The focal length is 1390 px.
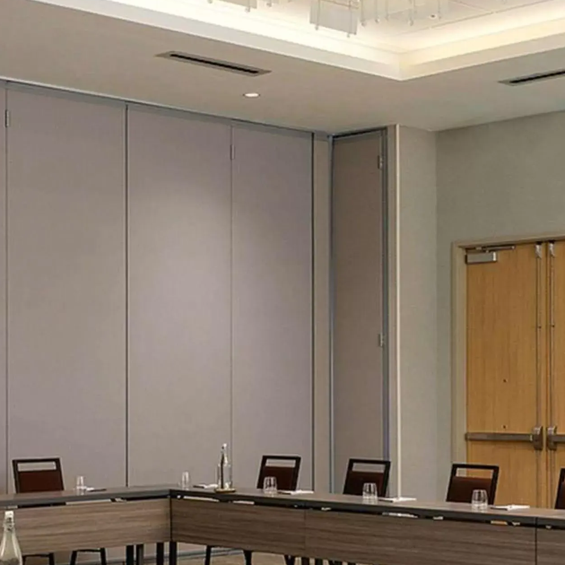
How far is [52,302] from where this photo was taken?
394 inches

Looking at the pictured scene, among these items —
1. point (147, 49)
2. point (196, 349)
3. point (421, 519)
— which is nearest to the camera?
point (421, 519)

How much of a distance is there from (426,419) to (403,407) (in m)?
0.33

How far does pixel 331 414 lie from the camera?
1177 cm

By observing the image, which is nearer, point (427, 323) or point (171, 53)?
point (171, 53)

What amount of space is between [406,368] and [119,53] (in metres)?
3.84

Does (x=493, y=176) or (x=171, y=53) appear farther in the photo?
(x=493, y=176)

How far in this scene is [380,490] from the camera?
866 cm

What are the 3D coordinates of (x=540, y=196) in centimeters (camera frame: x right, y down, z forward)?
(201, -66, 1092)

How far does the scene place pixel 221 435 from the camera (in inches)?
432

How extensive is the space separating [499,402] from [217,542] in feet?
12.2

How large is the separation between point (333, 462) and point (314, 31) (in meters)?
3.92

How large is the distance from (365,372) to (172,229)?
2085mm

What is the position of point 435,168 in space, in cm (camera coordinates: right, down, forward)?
(128, -95, 1177)

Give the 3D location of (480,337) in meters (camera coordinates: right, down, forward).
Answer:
(1.64, 0.46, 11.45)

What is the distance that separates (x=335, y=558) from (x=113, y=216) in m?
3.76

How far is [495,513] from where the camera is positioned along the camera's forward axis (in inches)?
274

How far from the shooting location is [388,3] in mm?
6327

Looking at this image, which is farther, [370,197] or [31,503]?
[370,197]

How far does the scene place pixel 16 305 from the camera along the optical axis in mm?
9809

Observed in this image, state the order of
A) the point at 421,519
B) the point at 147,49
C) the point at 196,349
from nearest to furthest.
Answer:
the point at 421,519 < the point at 147,49 < the point at 196,349

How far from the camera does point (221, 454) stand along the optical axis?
29.7ft

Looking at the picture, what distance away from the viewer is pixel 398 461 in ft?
36.9
